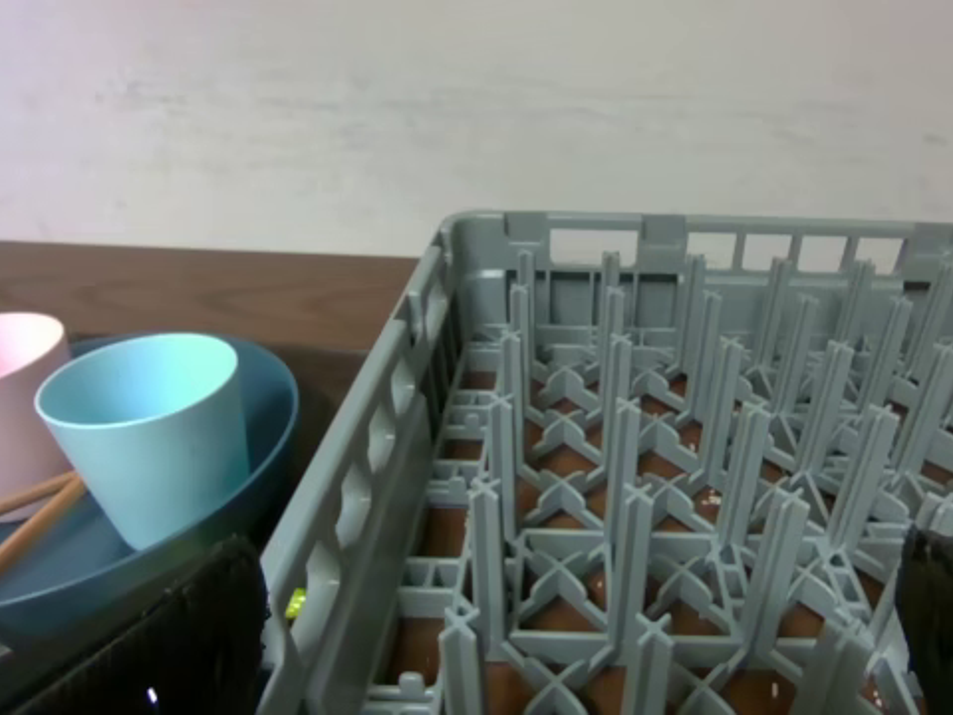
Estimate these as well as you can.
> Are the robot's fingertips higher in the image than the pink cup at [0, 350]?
no
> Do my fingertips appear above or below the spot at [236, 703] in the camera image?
above
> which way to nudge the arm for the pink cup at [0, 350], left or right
left
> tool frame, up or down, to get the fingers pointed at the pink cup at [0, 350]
down
